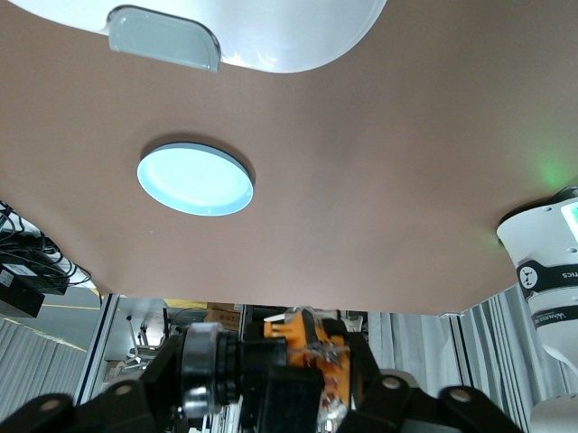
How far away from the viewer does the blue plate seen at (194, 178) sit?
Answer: 23.0 inches
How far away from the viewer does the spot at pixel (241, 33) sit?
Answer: 8.1 inches
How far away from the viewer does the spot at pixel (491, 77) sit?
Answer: 15.5 inches
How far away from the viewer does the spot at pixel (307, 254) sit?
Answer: 32.6 inches
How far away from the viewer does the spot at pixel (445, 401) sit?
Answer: 3.9 inches
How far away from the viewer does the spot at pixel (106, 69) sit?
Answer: 16.1 inches
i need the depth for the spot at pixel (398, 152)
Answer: 19.9 inches
